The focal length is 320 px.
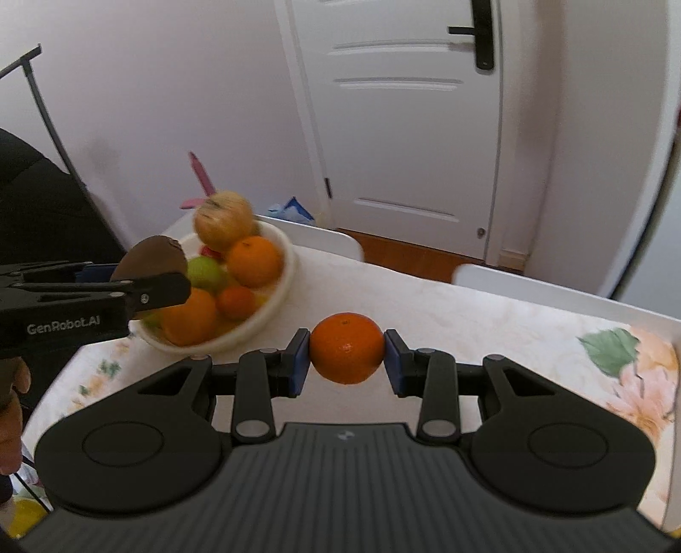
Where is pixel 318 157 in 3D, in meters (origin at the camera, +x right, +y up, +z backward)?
(-0.117, 0.480, -1.382)

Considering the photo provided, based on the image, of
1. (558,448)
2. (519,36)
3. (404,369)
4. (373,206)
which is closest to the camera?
(558,448)

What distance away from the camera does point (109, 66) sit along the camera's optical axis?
52.8 centimetres

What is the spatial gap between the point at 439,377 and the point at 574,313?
0.251m

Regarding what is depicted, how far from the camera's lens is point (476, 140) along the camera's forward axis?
3.222 ft

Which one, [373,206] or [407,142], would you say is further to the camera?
[373,206]

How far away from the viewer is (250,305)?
0.301 meters

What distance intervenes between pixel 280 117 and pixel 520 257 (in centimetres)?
115.1

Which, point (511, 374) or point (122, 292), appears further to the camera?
point (122, 292)

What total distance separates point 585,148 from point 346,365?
23.24 inches

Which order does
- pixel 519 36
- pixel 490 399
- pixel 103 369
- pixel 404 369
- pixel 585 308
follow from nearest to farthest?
pixel 490 399
pixel 404 369
pixel 585 308
pixel 103 369
pixel 519 36

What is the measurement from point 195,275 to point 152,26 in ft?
2.721

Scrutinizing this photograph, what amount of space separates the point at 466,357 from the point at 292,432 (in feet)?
0.749

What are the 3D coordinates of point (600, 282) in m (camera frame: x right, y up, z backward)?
(0.307, -0.024, -0.288)

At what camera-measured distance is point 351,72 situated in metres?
1.028

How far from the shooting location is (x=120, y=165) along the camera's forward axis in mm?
669

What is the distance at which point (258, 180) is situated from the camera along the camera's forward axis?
1167mm

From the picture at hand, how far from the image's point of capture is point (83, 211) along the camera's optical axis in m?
0.529

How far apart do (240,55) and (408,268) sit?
3.617ft

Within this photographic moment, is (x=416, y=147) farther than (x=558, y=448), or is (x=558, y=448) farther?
(x=416, y=147)

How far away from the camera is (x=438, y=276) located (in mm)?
1320

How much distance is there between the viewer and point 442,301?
0.293 m

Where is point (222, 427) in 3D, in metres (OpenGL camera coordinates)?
(-0.102, -0.139, -0.228)
